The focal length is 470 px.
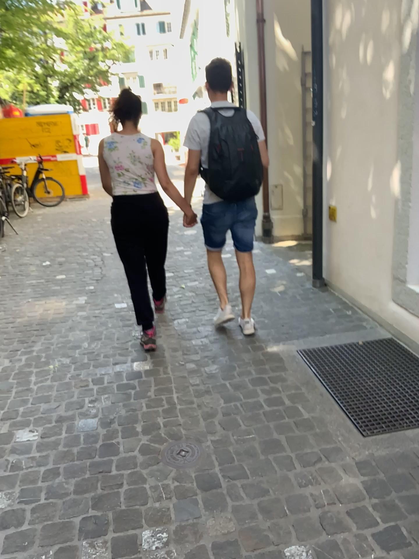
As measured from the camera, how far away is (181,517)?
1.76 metres

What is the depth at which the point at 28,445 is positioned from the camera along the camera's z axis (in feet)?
7.27

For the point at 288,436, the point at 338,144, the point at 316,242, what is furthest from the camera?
the point at 316,242

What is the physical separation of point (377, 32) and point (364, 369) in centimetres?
202

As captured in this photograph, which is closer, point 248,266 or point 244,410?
point 244,410

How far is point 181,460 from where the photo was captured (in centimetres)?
207

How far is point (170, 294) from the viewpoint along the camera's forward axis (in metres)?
4.30

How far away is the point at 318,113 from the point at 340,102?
0.32 metres

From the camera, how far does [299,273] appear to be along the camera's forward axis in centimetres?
461

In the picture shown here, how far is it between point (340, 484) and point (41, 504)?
3.89 ft

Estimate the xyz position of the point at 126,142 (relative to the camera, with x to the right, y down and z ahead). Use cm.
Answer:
(-53, -86, 297)

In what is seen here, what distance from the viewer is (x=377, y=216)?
307 cm

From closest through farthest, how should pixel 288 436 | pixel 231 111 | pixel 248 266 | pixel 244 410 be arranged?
pixel 288 436 < pixel 244 410 < pixel 231 111 < pixel 248 266

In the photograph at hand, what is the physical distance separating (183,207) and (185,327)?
98 cm

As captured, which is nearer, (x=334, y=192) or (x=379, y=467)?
(x=379, y=467)

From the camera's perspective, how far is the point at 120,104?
297 cm

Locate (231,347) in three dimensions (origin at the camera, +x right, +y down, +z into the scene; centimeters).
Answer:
(14, 47, 315)

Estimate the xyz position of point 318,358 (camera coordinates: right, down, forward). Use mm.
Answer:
(666, 493, 2885)

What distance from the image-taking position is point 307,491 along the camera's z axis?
1.85 m

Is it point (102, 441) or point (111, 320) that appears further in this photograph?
point (111, 320)

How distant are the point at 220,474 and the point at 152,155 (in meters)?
1.97

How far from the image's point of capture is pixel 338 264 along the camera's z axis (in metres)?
3.84

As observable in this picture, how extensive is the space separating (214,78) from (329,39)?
115 cm
